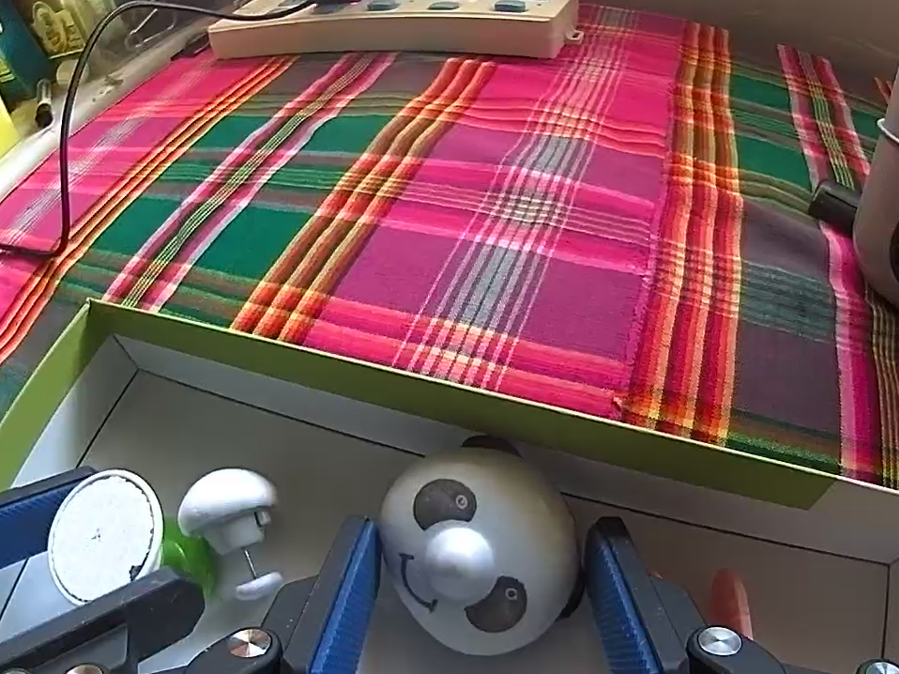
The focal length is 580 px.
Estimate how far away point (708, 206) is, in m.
0.202
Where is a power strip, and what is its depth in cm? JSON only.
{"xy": [525, 22], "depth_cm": 27.1}
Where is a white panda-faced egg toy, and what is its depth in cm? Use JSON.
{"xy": [479, 538], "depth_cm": 10.8}
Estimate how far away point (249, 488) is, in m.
0.122
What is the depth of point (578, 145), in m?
0.228
